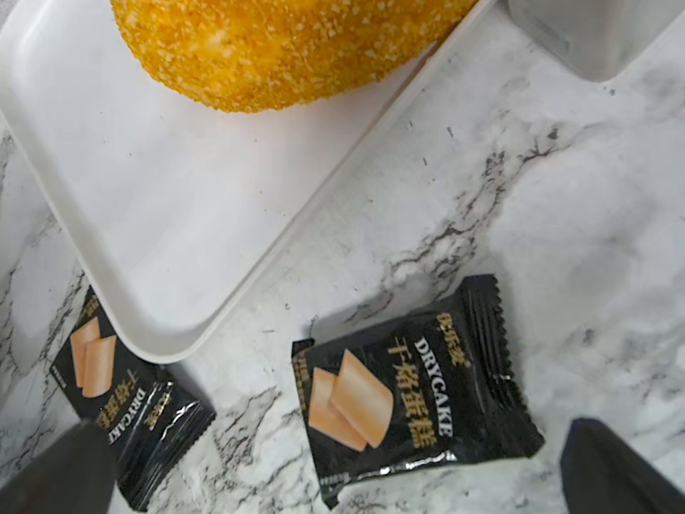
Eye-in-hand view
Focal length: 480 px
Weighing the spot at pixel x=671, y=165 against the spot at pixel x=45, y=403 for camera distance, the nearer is the spot at pixel x=671, y=165.
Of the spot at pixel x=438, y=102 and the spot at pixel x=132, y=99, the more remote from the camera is the spot at pixel x=132, y=99.
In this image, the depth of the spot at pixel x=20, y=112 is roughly 26.7 centimetres.
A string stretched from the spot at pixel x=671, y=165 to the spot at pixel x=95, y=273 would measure 23.8 centimetres.
